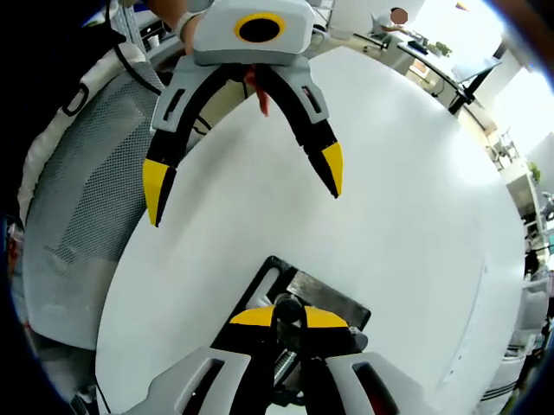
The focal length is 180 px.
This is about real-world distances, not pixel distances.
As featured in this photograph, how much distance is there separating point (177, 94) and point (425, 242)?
333 mm

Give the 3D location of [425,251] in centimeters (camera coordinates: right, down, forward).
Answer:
(20.5, 4.6, 20.8)

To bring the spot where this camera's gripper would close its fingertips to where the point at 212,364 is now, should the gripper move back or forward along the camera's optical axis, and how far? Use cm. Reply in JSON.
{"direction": "back", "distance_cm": 8.1}

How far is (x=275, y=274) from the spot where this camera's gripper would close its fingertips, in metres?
0.07

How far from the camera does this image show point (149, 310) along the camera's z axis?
16.4cm

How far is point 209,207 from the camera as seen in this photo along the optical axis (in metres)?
0.20

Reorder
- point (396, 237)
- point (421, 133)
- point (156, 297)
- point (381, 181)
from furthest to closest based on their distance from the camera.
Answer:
point (421, 133) > point (381, 181) > point (396, 237) > point (156, 297)

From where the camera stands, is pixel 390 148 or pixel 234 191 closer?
pixel 234 191

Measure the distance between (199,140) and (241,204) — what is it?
0.423 feet

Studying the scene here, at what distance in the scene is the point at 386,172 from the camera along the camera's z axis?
23.7 centimetres

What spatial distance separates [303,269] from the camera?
0.19 meters

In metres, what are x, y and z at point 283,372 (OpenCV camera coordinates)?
(-0.001, 0.143, 0.128)

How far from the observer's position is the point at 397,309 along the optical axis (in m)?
0.18

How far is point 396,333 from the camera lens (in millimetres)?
175

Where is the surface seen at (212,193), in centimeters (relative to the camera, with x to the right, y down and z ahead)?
(-8.8, -3.2, 21.0)

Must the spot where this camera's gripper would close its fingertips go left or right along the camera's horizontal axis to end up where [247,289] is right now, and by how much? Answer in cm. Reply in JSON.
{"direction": "left", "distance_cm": 4.3}

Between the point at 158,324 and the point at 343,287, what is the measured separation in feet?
0.76

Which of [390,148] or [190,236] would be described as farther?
[390,148]

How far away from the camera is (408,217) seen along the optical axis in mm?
220

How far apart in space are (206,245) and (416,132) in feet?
1.39

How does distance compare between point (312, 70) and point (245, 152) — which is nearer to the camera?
point (245, 152)

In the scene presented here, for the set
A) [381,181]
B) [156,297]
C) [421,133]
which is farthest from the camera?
[421,133]

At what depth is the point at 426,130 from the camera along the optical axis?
0.932 feet

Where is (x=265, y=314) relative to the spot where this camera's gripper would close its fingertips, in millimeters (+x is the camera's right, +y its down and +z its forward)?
(-15, -10, -34)

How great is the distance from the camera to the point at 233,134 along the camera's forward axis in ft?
0.77

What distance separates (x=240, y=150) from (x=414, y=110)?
16.31 inches

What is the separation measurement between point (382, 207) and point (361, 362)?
21.3 cm
